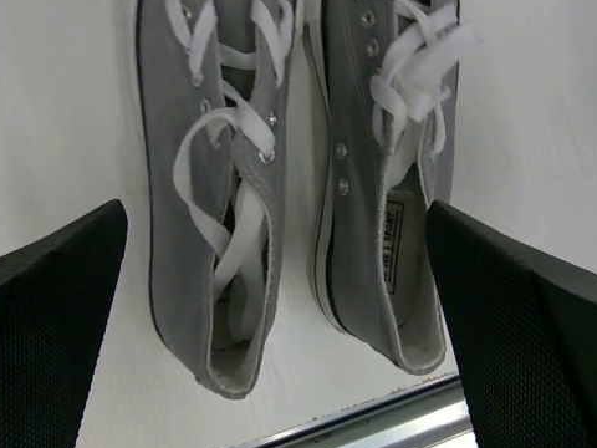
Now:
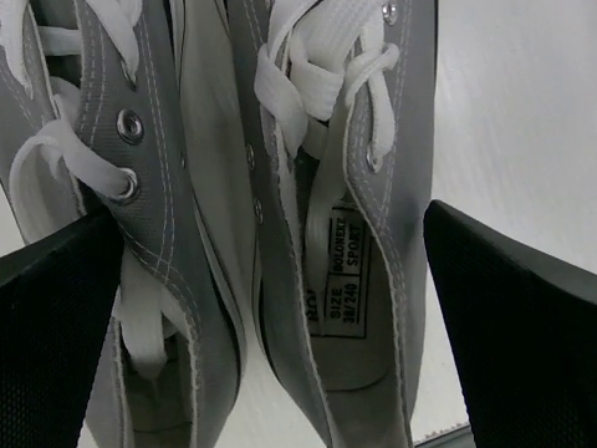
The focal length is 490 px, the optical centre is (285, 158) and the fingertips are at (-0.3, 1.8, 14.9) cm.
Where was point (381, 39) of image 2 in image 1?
[440, 82]
